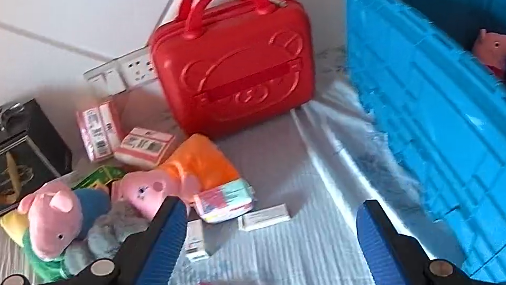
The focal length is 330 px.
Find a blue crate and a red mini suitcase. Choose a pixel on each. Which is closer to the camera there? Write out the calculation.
Blue crate: pixel (470, 142), depth ≈ 28.9 cm
Red mini suitcase: pixel (236, 63), depth ≈ 55.3 cm
Compare the depths: 28.9 < 55.3
Closer: blue crate
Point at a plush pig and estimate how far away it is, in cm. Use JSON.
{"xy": [494, 49], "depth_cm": 54.5}
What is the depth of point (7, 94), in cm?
53.4
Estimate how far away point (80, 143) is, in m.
0.691
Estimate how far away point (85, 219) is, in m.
0.439
